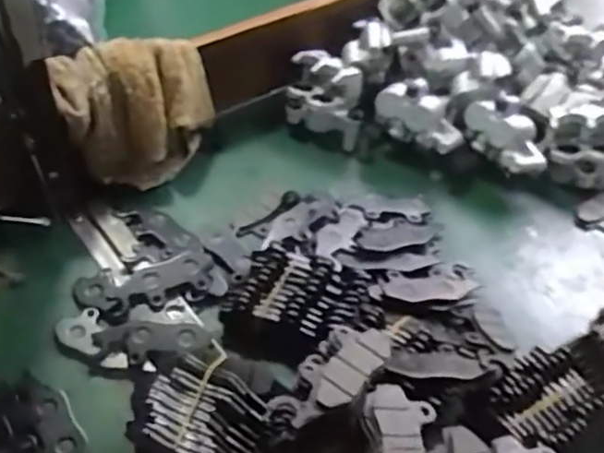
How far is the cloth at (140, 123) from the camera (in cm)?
64.6
